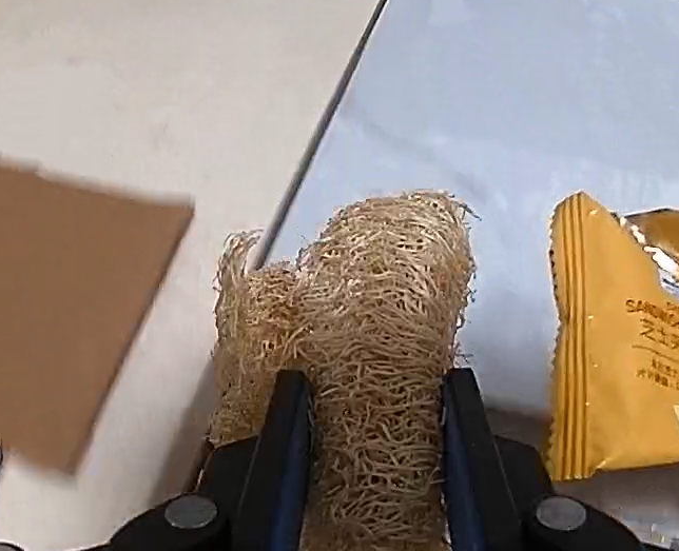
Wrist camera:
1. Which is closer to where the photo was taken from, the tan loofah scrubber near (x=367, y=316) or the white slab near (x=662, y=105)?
the tan loofah scrubber
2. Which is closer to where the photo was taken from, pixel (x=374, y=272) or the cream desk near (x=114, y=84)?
pixel (x=374, y=272)
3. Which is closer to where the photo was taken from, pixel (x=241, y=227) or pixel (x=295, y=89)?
pixel (x=241, y=227)
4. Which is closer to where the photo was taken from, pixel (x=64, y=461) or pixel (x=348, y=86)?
pixel (x=64, y=461)
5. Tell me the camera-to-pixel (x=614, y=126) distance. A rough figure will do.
roughly 39 centimeters
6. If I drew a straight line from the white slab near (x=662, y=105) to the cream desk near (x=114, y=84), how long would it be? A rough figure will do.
roughly 39 centimeters
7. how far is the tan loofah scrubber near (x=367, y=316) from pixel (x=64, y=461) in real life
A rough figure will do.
roughly 23 centimeters
